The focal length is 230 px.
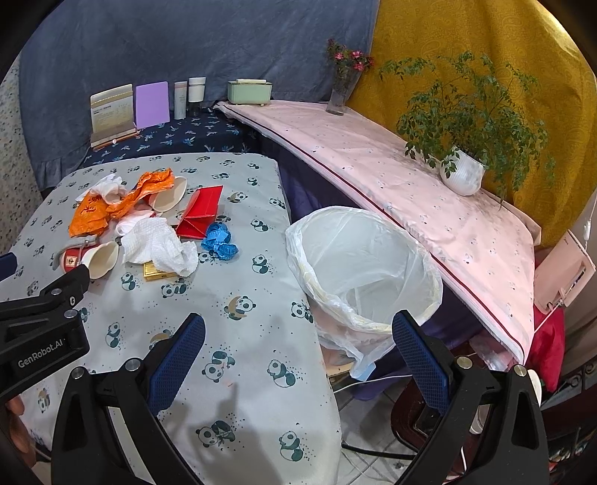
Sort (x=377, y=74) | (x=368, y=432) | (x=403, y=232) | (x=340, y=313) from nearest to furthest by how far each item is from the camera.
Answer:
(x=340, y=313), (x=403, y=232), (x=368, y=432), (x=377, y=74)

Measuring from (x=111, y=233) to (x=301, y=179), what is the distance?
65.7 cm

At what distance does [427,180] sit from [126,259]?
75.0 centimetres

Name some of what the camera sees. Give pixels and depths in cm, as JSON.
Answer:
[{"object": "pink-covered shelf", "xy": [410, 187], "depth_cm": 53.8}, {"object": "potted plant", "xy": [463, 175], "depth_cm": 56.1}, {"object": "flower vase", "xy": [341, 93], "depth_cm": 98.8}, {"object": "bin", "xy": [366, 269], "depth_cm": 48.7}]

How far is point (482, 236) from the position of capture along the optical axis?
45.5 cm

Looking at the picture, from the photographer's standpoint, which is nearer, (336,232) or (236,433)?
(236,433)

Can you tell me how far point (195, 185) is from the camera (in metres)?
0.42

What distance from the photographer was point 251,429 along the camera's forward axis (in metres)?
0.17

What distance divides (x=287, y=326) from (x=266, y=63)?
3.929 ft

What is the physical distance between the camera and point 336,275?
0.52m

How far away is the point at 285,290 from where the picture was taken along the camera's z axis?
11.22 inches

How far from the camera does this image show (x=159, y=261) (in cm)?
24.4

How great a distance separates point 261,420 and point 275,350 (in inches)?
3.13

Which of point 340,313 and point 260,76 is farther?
point 260,76

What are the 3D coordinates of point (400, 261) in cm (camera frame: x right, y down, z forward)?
(19.5, 2.1, 42.3)

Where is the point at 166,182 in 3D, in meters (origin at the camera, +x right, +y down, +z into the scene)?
(-0.215, -0.110, 0.316)

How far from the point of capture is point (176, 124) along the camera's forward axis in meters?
0.78

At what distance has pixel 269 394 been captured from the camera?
0.20 meters
